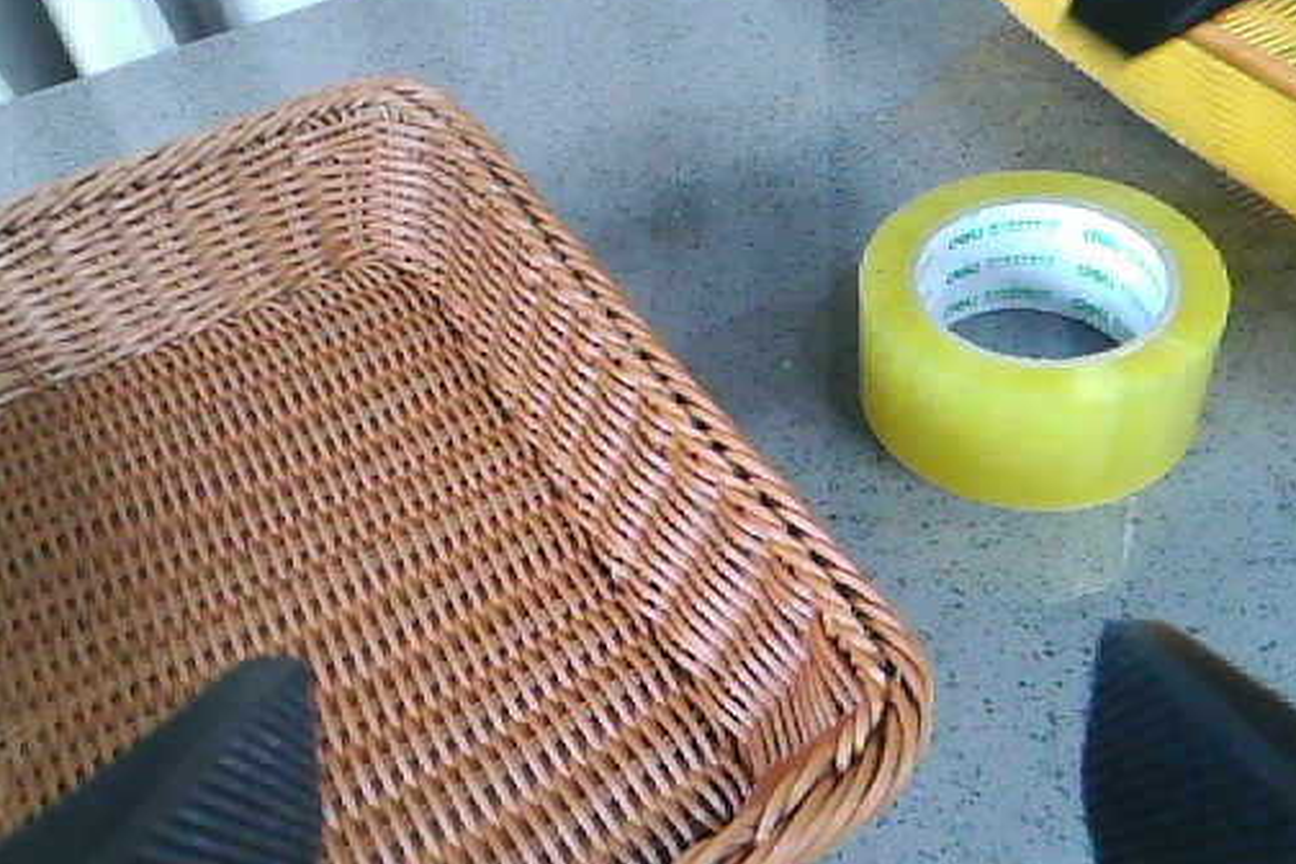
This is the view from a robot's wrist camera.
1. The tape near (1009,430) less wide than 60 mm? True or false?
false
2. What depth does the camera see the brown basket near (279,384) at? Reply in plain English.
Relative to the camera, the brown basket near (279,384) sits at a depth of 428 mm.
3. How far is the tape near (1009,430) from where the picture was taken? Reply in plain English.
The distance between the lens and the tape near (1009,430) is 367 mm.
